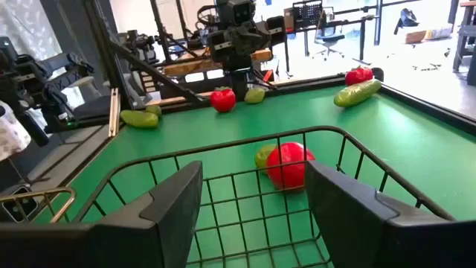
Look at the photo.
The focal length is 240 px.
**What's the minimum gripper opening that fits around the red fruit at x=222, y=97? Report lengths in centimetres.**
6.7 cm

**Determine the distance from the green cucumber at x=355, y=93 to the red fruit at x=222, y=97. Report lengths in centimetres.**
33.2 cm

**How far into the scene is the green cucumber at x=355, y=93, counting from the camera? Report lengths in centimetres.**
57.3 cm

